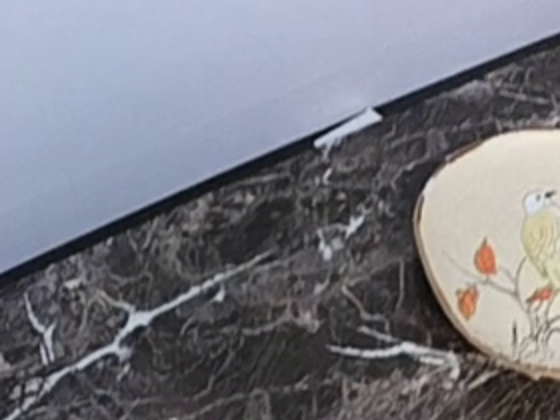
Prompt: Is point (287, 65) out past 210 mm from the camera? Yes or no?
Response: yes

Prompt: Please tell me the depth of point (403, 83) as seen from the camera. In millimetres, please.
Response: 577 mm

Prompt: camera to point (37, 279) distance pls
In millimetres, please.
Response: 497 mm

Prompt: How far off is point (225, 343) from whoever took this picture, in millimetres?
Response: 429 mm

